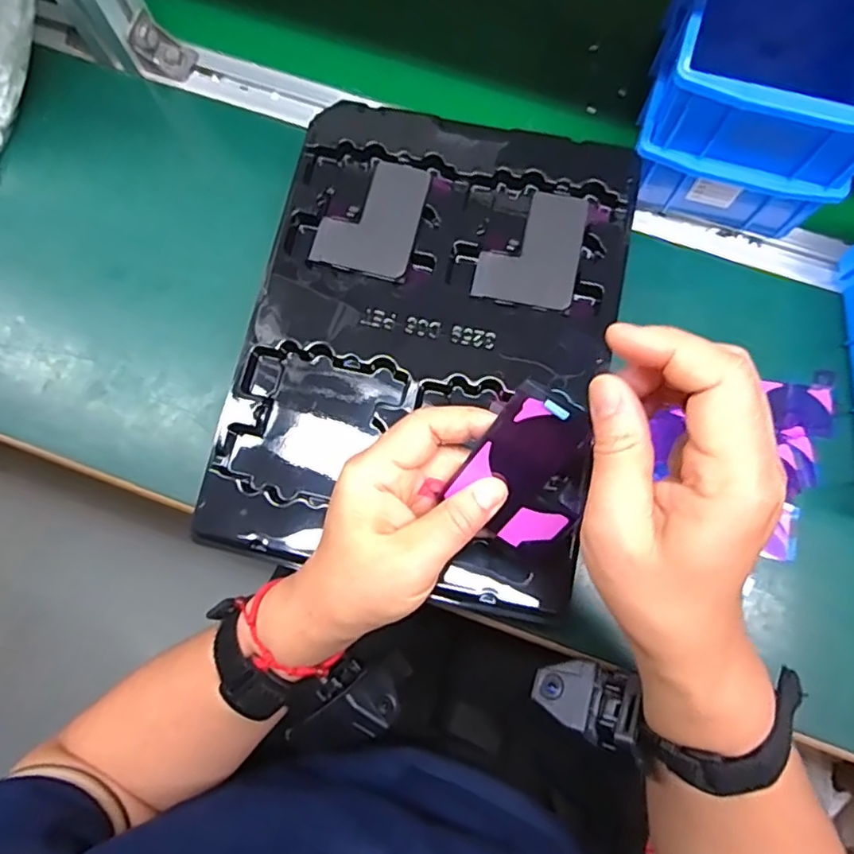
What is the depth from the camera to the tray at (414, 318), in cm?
35.7
